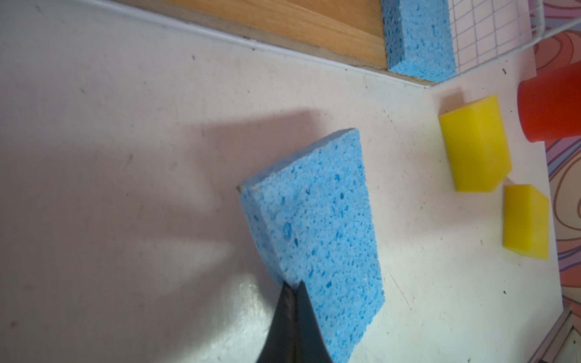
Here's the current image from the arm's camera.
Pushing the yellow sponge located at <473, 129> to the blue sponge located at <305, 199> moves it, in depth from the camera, closer
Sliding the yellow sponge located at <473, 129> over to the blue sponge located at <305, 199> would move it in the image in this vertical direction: down.
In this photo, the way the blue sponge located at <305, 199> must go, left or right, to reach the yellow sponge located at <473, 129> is right.
